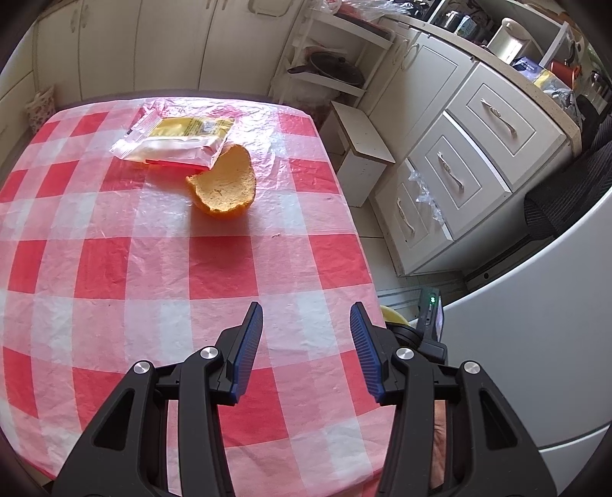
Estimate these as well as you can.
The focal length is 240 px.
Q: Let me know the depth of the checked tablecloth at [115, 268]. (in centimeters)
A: 14.7 centimeters
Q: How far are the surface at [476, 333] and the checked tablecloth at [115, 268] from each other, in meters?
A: 0.568 meters
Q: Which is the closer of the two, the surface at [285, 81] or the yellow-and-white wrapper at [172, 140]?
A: The yellow-and-white wrapper at [172, 140]
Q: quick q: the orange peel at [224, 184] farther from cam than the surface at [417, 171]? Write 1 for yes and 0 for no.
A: 0
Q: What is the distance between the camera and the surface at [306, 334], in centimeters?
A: 17.8 centimeters
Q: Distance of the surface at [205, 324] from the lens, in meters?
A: 0.156 meters
